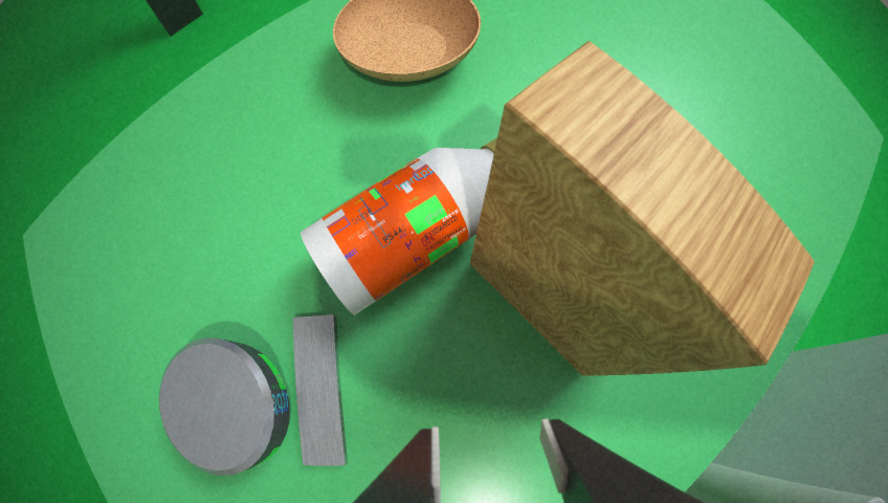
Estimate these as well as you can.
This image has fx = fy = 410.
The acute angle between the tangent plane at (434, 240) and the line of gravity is 35 degrees.
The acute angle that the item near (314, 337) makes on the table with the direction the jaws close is 87 degrees.
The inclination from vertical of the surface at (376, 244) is 67 degrees.
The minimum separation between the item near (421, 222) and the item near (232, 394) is 6 centimeters.
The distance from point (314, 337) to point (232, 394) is 6 centimeters.
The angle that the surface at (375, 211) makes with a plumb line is 81 degrees.
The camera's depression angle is 73 degrees.
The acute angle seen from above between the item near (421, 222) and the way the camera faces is 55 degrees.
